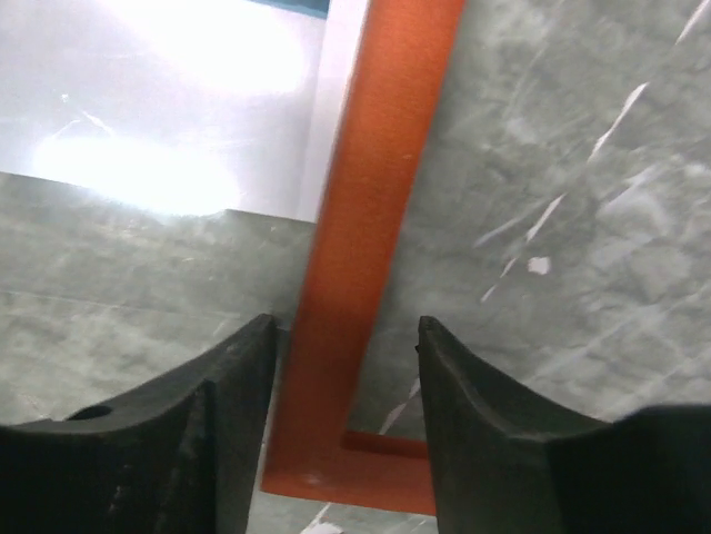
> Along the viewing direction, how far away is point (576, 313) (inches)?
6.3 inches
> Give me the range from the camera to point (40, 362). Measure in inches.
6.0 inches
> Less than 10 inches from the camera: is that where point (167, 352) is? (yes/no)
Yes
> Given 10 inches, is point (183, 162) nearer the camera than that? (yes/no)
Yes
